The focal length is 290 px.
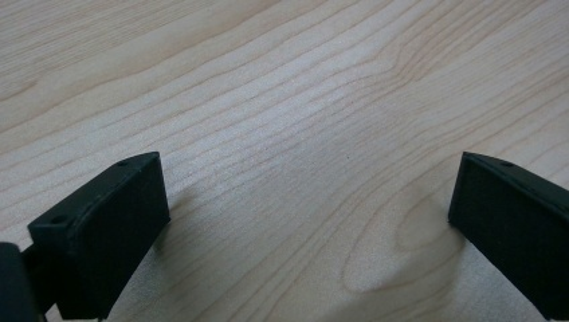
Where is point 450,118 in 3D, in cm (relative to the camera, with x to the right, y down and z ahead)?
(6.4, -1.6, 11.2)

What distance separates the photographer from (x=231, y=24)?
5.19 inches

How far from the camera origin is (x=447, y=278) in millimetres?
89

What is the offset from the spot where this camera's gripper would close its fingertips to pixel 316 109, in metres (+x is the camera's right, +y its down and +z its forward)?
(0.002, -0.022, 0.002)

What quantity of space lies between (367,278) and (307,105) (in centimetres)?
6.5

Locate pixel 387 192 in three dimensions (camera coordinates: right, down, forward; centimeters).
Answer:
(3.5, 1.1, 10.0)

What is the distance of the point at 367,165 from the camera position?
104mm

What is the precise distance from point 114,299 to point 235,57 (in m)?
0.098

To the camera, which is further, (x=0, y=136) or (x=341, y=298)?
(x=0, y=136)

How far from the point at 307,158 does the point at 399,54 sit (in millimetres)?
64

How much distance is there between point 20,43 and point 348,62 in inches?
5.61

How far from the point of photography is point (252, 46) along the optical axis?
0.126m

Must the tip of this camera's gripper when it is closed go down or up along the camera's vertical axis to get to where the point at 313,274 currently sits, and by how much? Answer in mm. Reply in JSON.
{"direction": "down", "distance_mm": 33}

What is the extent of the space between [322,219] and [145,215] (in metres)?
0.053

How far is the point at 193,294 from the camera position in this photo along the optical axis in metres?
0.087

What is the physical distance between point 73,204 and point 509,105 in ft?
0.479

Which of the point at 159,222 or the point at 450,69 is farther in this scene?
the point at 450,69

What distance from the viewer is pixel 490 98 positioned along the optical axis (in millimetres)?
116

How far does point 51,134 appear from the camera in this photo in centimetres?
10.8

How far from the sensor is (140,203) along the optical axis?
7.0 cm

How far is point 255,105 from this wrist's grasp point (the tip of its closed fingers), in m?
0.032

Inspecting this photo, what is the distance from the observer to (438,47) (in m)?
0.127

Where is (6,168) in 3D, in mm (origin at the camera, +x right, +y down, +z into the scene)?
(-99, 3, 103)

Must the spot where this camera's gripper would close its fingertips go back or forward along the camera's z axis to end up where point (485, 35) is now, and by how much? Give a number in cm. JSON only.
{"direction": "forward", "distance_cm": 1.8}
